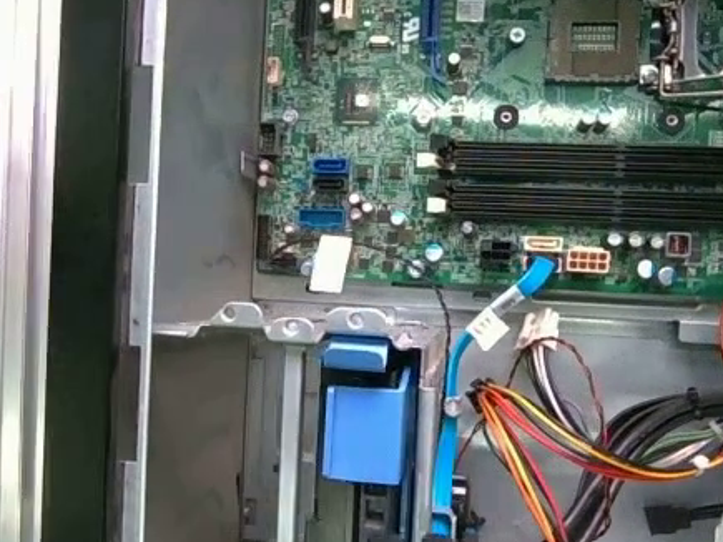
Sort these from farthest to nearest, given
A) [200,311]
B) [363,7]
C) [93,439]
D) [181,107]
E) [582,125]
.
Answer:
1. [363,7]
2. [582,125]
3. [200,311]
4. [181,107]
5. [93,439]

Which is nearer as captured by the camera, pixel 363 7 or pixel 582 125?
pixel 582 125

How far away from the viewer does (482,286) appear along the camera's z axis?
1.034ft

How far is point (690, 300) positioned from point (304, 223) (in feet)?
0.606

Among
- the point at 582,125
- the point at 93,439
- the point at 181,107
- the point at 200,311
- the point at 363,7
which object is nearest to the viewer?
the point at 93,439

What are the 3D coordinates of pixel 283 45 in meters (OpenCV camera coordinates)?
(-0.039, -0.111, 0.332)

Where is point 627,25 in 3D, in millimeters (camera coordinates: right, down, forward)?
(122, -112, 304)

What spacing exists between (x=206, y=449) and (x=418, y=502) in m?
0.130

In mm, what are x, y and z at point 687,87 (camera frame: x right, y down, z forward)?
(148, -83, 299)

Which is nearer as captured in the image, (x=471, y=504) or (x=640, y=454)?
(x=640, y=454)

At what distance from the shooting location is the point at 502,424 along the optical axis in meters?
0.264

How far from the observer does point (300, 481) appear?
187mm

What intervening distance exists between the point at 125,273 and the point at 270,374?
0.563 ft

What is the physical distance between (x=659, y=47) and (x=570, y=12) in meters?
0.043

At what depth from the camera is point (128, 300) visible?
179 mm

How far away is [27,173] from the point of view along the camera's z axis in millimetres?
373

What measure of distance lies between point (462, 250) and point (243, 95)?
126 millimetres

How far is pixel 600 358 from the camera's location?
0.311m

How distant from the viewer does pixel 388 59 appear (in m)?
0.323

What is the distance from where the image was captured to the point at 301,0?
1.054 feet

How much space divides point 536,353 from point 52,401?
0.673 feet

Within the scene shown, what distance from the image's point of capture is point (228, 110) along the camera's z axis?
0.298m

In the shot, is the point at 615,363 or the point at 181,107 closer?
the point at 181,107
